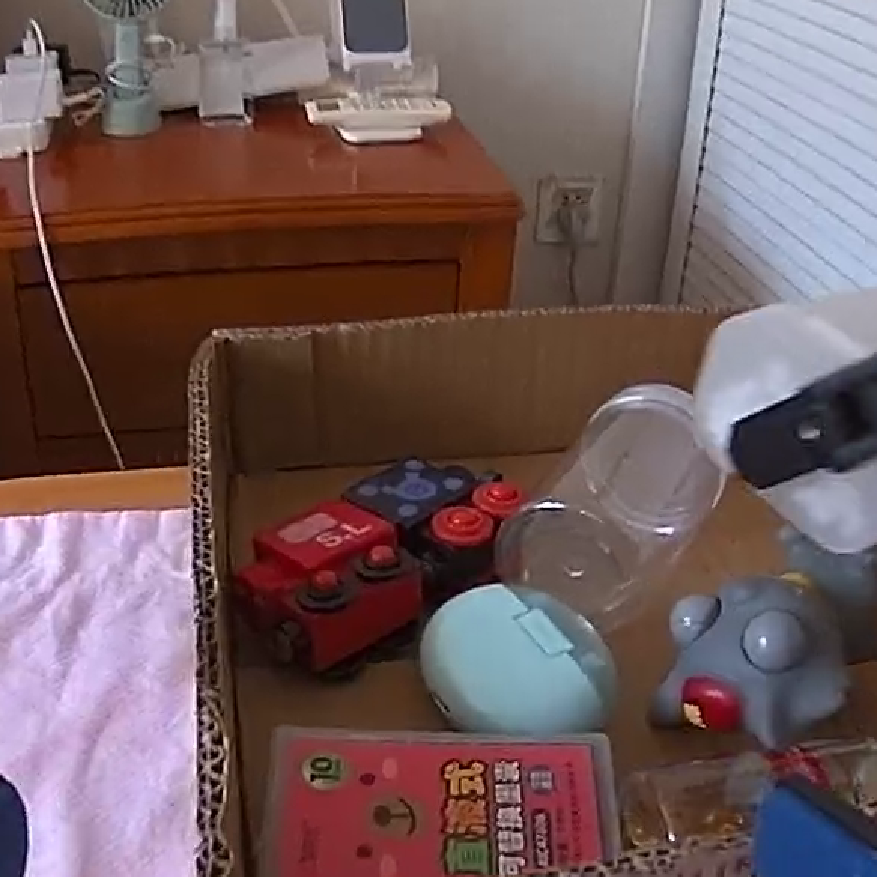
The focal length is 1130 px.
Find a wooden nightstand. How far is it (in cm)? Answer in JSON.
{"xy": [239, 279], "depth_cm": 89.8}
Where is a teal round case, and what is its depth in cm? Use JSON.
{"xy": [518, 662], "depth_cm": 30.5}
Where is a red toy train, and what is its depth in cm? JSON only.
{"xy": [330, 572], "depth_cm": 32.2}
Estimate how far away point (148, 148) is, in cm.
96.4
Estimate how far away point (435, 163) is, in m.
0.952
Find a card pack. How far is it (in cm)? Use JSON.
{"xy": [443, 813], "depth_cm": 26.8}
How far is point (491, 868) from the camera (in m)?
0.255
